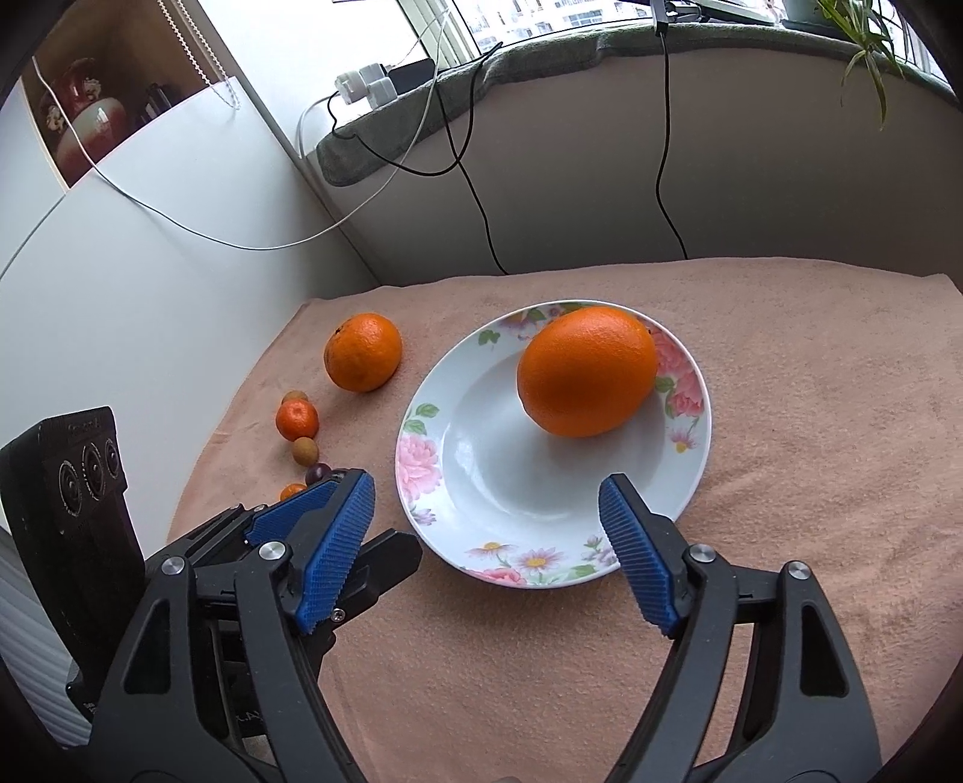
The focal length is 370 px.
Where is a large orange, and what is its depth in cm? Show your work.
Location: (587, 371)
Opposite edges: (519, 397), (655, 347)
Span in pixels = sqrt((655 - 519)^2 + (397 - 347)^2) = 145 px
Actual span ≈ 7.5 cm
Distance = focal length * actual span / span in pixels = 370 * 7.5 / 145 = 19.1 cm
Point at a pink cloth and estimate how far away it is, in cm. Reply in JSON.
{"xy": [529, 678], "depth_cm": 13.5}
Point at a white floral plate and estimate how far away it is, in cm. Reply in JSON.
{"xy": [503, 499], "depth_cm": 20.3}
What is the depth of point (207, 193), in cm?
34.7
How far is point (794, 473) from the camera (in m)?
0.14
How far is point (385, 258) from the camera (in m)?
0.59
